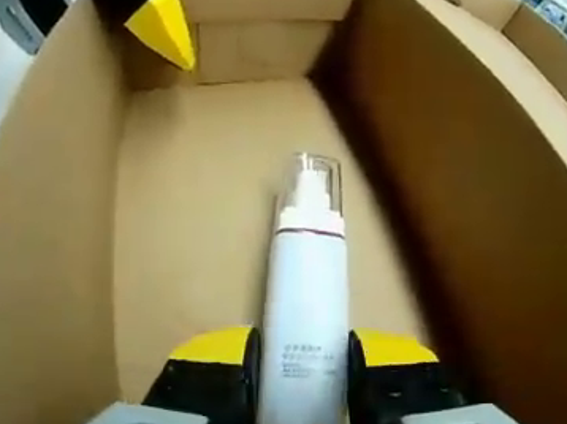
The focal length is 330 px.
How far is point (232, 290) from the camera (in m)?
0.135
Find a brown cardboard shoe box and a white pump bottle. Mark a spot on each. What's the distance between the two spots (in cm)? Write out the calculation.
Brown cardboard shoe box: at (526, 238), depth ≈ 9.8 cm
White pump bottle: at (304, 337), depth ≈ 10.2 cm
Offset across the image ≈ 8.7 cm
Depth offset = 10.2 − 9.8 = 0.4 cm
Distance = √(offset across the image² + depth offset²) = √(8.7² + 0.4²) = 8.7 cm
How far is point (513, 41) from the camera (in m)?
0.213
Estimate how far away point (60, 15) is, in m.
0.145
